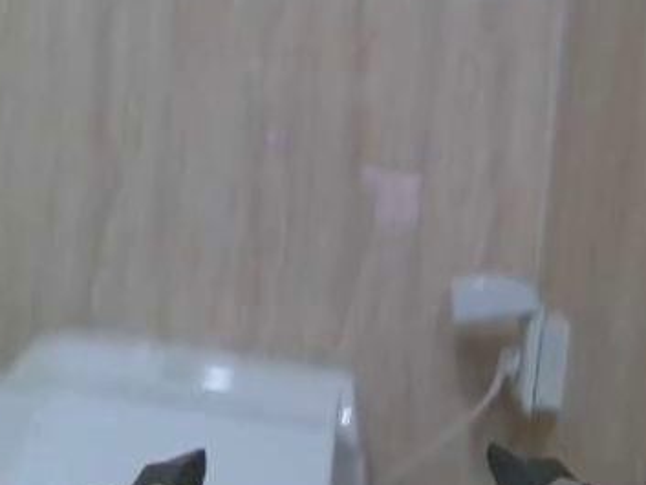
* **distance camera to the point at 383,354:** 83.5 cm
* **direct distance the point at 383,354–the point at 167,323:** 31.2 cm
* **depth at the point at 368,247:** 83.6 cm
* **the point at 167,323 camera distance:** 84.7 cm
